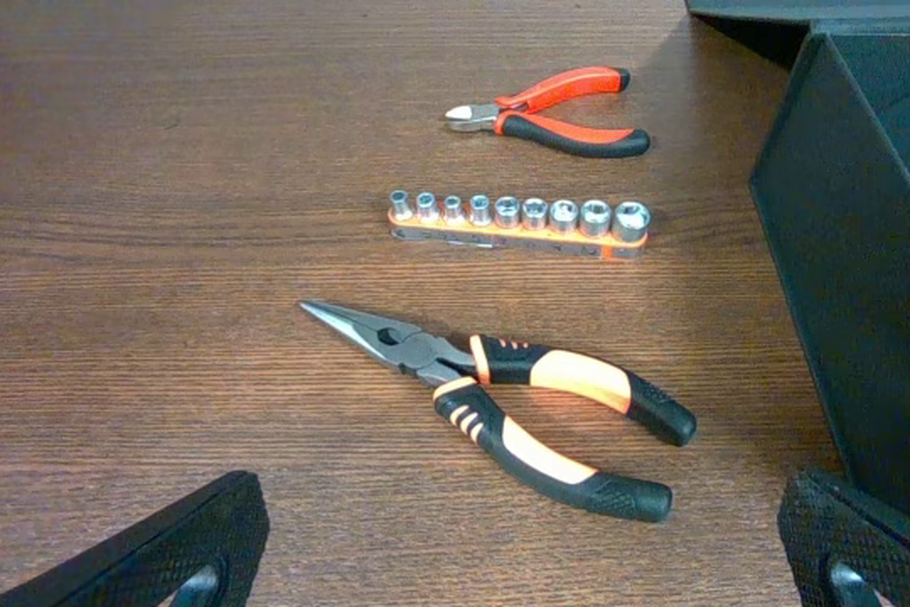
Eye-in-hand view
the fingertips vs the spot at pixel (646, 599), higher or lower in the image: higher
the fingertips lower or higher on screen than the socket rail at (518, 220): lower
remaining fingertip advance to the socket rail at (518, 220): 17.4 cm
